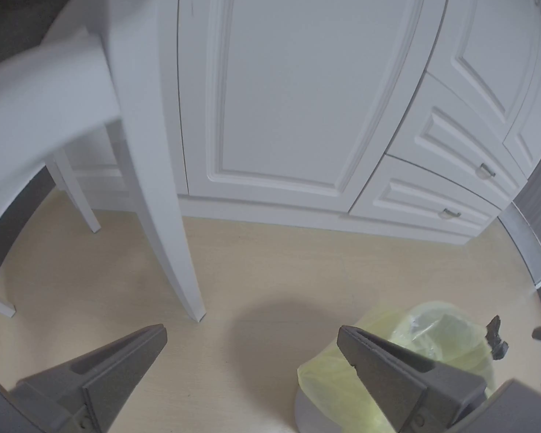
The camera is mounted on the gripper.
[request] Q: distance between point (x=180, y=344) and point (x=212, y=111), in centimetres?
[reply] Roughly 41.1 cm
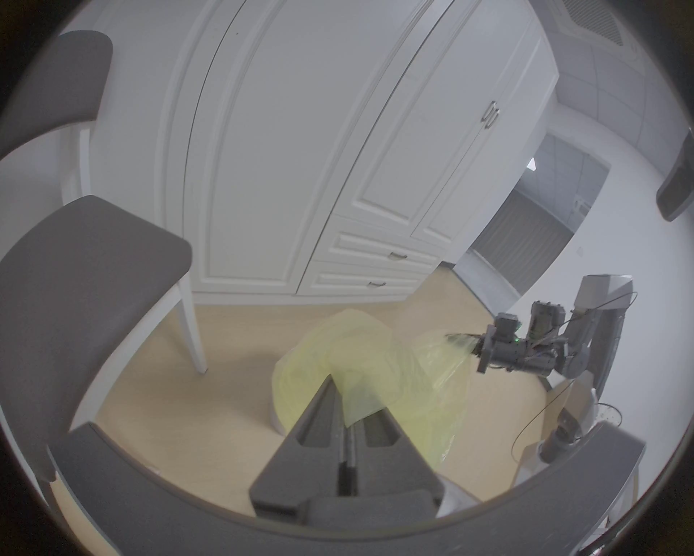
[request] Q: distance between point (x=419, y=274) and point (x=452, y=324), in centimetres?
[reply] Roughly 62.0 cm
